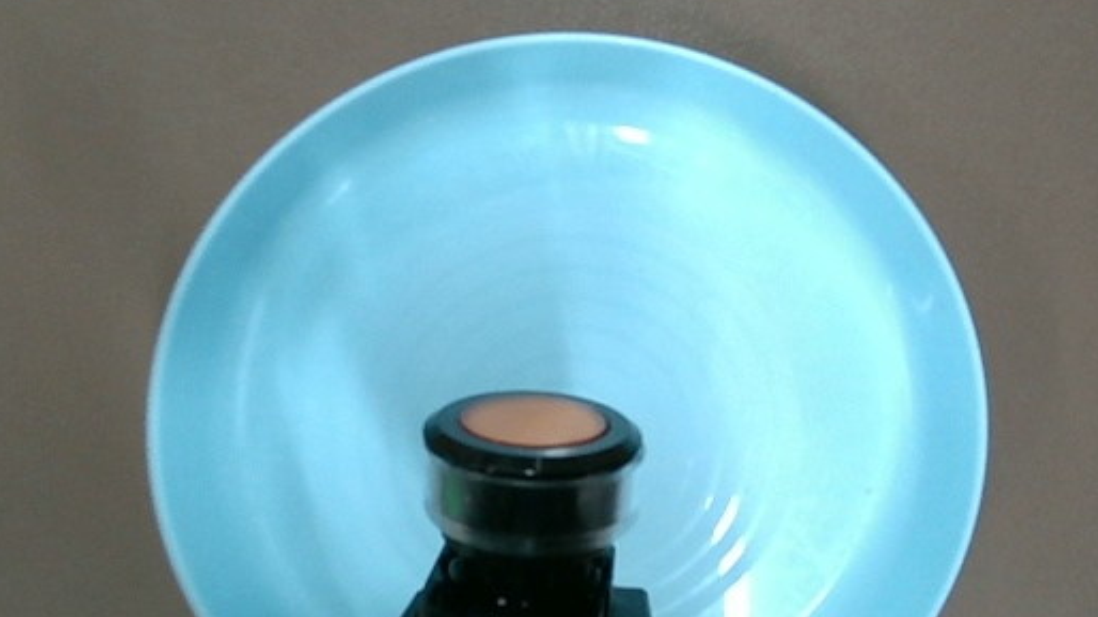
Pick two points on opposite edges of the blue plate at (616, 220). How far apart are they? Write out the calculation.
Actual size ≈ 18.0 cm
Opposite edges: (156, 354), (984, 393)
Size in pixels = √((984 − 156)² + (393 − 354)²) = 829 px
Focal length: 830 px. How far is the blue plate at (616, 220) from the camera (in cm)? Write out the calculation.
Depth = focal length × actual size ÷ size in pixels = 830 × 18.0 ÷ 829 = 18.0 cm
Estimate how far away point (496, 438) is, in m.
0.124
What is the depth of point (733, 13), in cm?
18.2
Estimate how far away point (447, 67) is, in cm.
16.9
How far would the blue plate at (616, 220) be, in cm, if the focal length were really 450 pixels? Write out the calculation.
Depth = focal length × actual size ÷ size in pixels = 450 × 18.0 ÷ 829 = 9.8 cm
